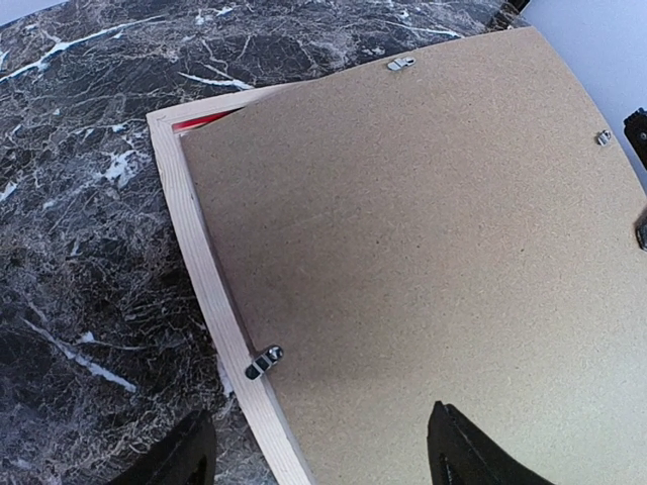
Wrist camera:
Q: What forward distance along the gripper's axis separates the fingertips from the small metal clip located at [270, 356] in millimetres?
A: 75
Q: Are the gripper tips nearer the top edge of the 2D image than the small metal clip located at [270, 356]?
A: no
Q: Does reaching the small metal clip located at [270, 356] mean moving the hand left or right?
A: left
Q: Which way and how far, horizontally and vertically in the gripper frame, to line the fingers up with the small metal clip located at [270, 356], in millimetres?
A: 26 left and 39 down
